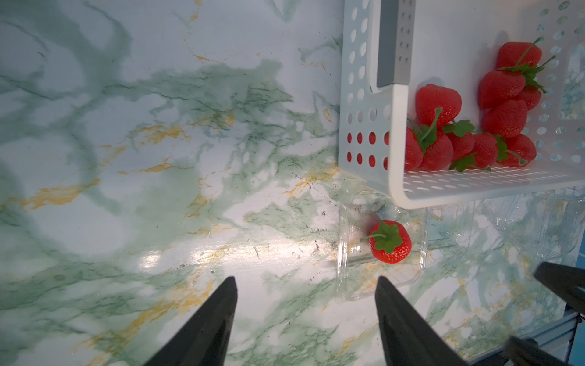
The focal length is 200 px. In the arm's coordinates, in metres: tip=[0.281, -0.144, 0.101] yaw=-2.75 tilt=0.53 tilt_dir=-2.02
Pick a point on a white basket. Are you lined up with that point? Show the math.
White basket: at (455, 33)
Going straight down, the gripper lands at: (260, 222)
Error right in the picture ≈ 0.222 m
Error up in the picture ≈ 0.178 m
Picture right, in the arm's axes = (cos(yaw), sin(yaw)) = (cos(-2.75), sin(-2.75)) = (-0.924, -0.382)
Picture up, in the arm's axes = (-sin(yaw), cos(yaw)) = (0.382, -0.924)
Move = error right × picture right + error up × picture up = 0.222 × (-0.924, -0.382) + 0.178 × (0.382, -0.924) = (-0.137, -0.249) m
New position = tip + move = (0.281, -0.144) + (-0.137, -0.249) = (0.144, -0.393) m
Distance to move = √((-0.137)² + (-0.249)²) = 0.284 m
Lined up (within 0.02 m)? 0.284 ≥ 0.02, so no
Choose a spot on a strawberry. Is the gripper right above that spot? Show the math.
Strawberry: at (504, 120)
Going straight down, the gripper lands at: (260, 222)
Error right in the picture ≈ 0.283 m
Error up in the picture ≈ 0.089 m
Picture right, in the arm's axes = (cos(yaw), sin(yaw)) = (cos(-2.75), sin(-2.75)) = (-0.924, -0.382)
Picture up, in the arm's axes = (-sin(yaw), cos(yaw)) = (0.382, -0.924)
Move = error right × picture right + error up × picture up = 0.283 × (-0.924, -0.382) + 0.089 × (0.382, -0.924) = (-0.227, -0.190) m
New position = tip + move = (0.281, -0.144) + (-0.227, -0.190) = (0.054, -0.334) m
Distance to move = √((-0.227)² + (-0.190)²) = 0.296 m
Lined up (within 0.02 m)? 0.296 ≥ 0.02, so no
